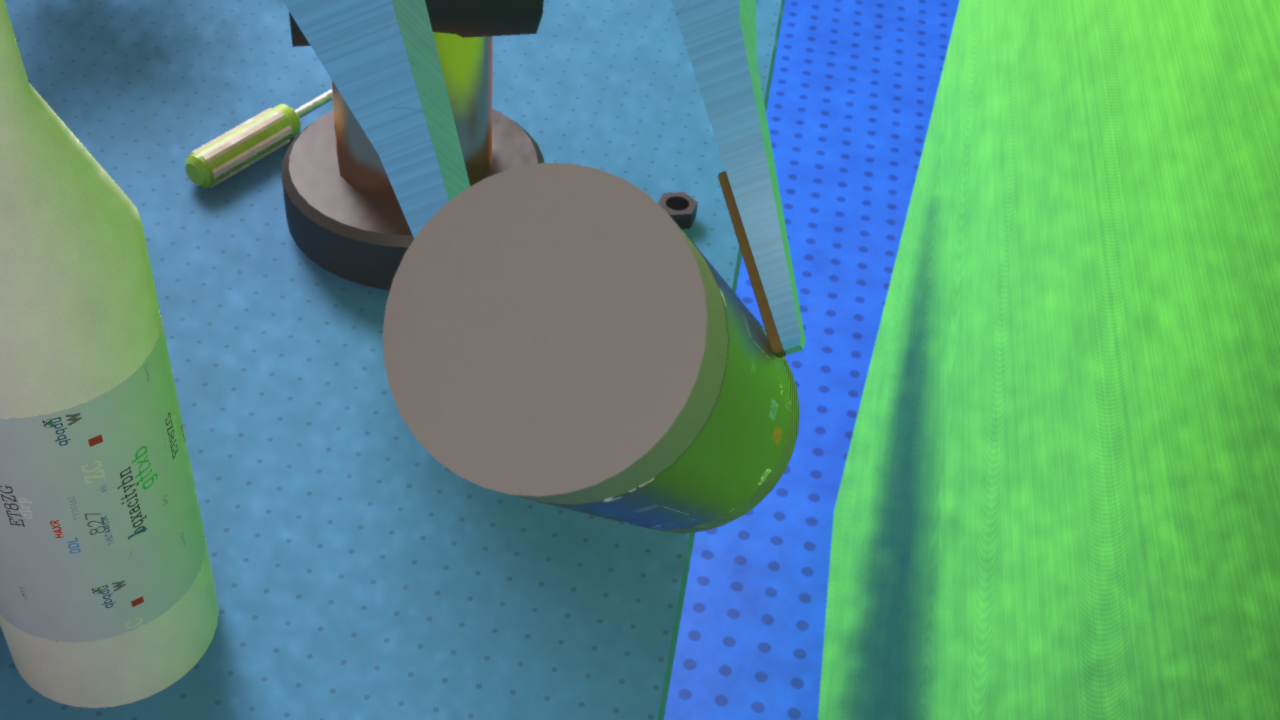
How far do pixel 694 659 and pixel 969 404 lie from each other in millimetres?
659

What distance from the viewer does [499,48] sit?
885mm

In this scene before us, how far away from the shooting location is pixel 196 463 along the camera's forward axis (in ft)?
2.036

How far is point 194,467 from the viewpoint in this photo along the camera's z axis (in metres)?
0.619

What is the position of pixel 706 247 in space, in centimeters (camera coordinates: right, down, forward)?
(3.5, -5.9, 75.6)

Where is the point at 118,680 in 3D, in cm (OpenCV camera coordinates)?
(-18.8, 11.5, 52.2)

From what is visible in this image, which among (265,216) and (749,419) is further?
(265,216)

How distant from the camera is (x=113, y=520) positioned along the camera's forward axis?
471mm

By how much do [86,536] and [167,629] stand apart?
0.215 ft

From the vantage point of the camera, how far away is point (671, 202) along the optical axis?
77.2cm

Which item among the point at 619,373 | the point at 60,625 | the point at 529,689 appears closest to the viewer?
the point at 619,373

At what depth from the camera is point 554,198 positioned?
0.642 ft

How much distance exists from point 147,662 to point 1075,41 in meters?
0.461

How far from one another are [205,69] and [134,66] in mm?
40

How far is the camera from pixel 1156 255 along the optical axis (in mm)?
457

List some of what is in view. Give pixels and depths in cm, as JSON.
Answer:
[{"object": "nut", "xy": [680, 208], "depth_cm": 77.5}, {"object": "bottle", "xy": [586, 355], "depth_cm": 19.1}]

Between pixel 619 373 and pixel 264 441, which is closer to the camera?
pixel 619 373

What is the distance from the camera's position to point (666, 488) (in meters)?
0.212
